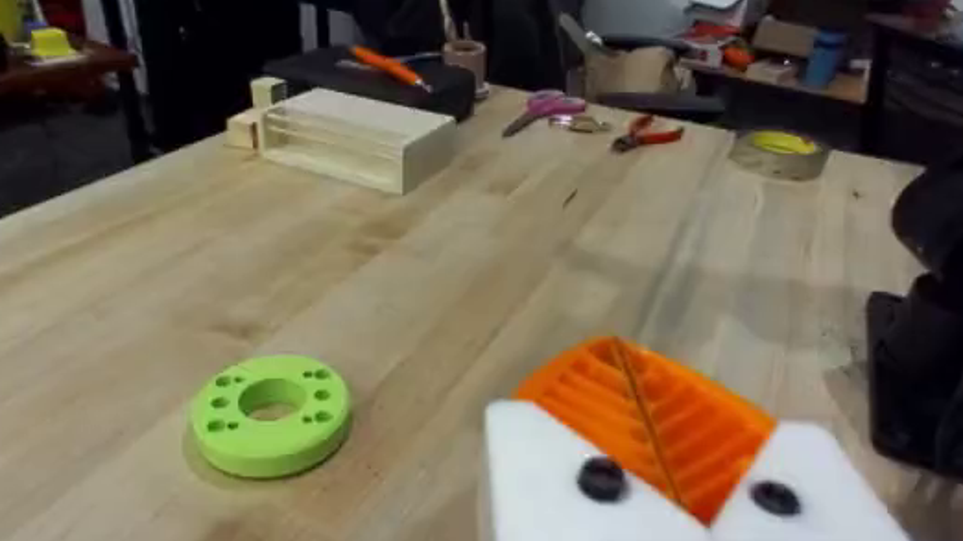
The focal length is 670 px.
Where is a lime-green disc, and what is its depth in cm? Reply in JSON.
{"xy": [268, 410], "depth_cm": 40.1}
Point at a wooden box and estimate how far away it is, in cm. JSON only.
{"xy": [375, 143], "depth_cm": 68.4}
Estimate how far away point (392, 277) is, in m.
0.546
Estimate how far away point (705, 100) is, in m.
1.227
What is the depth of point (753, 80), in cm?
201.1
